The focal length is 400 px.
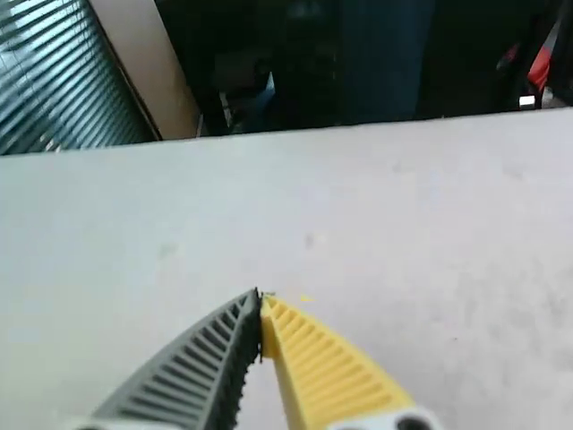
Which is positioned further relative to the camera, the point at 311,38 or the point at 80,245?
the point at 311,38

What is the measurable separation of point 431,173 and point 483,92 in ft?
1.715

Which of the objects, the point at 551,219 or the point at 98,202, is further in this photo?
the point at 98,202

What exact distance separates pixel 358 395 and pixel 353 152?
395 millimetres

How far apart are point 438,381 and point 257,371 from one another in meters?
0.117

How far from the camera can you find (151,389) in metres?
0.083

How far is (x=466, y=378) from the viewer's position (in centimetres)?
25.0

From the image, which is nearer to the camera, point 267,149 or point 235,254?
point 235,254

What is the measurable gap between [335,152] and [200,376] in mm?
398

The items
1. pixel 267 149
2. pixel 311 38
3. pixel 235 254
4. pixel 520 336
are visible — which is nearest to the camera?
pixel 520 336

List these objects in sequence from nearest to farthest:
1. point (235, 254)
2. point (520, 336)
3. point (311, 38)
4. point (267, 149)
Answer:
point (520, 336) < point (235, 254) < point (267, 149) < point (311, 38)

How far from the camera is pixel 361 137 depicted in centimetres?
47.7

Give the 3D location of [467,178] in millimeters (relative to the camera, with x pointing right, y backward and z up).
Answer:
(172, -387, 37)

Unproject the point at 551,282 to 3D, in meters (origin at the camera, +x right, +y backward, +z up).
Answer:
(0.186, -0.287, -0.046)

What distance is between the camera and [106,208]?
0.467m

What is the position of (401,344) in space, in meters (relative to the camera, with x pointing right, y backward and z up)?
(0.077, -0.273, -0.086)

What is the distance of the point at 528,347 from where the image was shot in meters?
0.256

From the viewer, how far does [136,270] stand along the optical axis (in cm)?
37.5

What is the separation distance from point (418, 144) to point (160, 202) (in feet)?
0.958

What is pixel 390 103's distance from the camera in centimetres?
71.8

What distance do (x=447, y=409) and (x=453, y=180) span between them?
8.66 inches

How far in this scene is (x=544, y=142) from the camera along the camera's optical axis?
0.408 m

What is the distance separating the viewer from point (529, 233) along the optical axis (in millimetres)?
324
